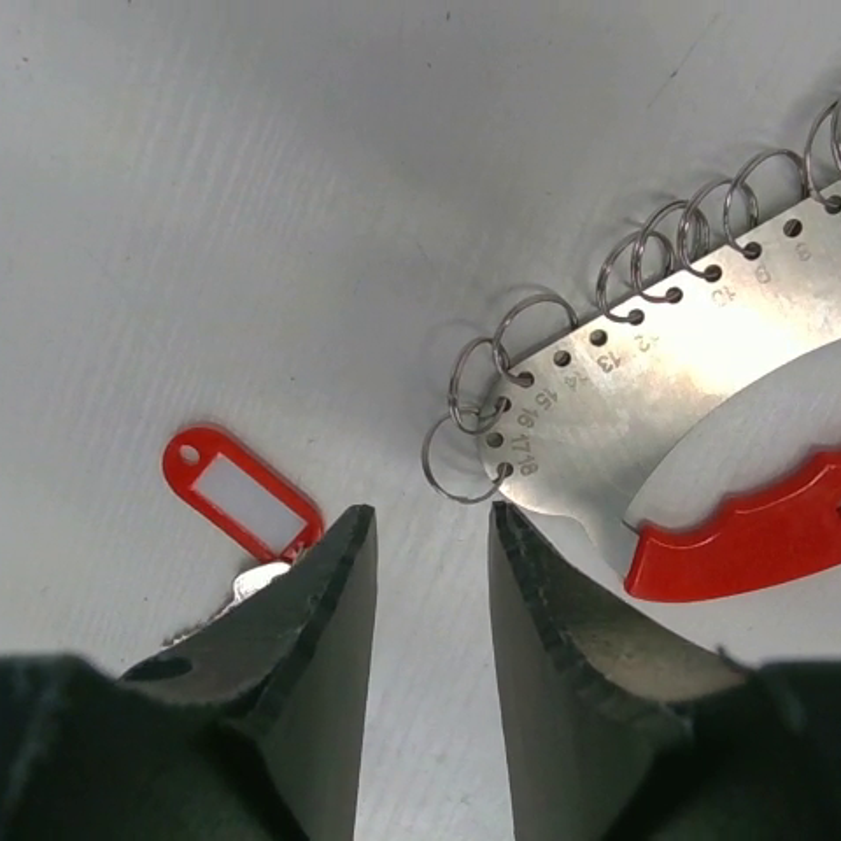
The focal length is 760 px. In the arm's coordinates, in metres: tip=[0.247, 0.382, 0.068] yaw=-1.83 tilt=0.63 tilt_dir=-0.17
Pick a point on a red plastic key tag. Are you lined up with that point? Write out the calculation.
Red plastic key tag: at (247, 500)
Where the gripper would land if lowered vertically: (445, 448)
Gap right in the image ≈ -0.053 m
Gap up in the image ≈ -0.015 m
Image right, in the arm's axes = (cos(yaw), sin(yaw)) = (cos(-1.83), sin(-1.83)) = (-0.256, -0.967)
Image up, in the arm's axes = (-sin(yaw), cos(yaw)) = (0.967, -0.256)
Move = gap right × image right + gap up × image up = -0.053 × (-0.256, -0.967) + (-0.015) × (0.967, -0.256) = (-0.001, 0.055) m
New position = tip + move = (0.247, 0.382) + (-0.001, 0.055) = (0.246, 0.437) m
Length of the move = √((-0.001)² + 0.055²) = 0.055 m
Lined up (within 0.02 m)? 0.055 ≥ 0.02, so no
